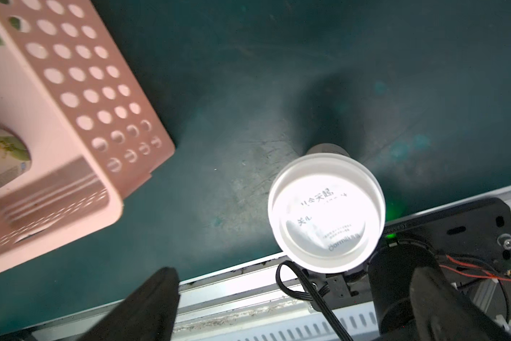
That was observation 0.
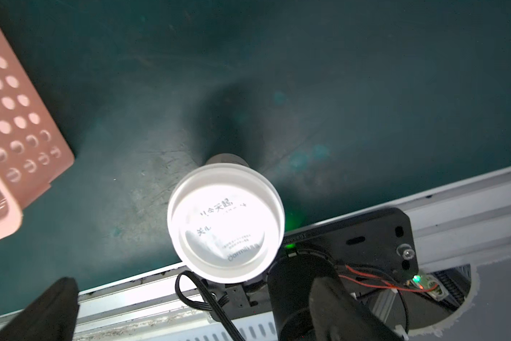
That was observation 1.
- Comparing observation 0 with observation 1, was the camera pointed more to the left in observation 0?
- yes
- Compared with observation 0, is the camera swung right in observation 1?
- yes
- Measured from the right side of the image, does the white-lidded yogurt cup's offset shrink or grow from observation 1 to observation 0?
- shrink
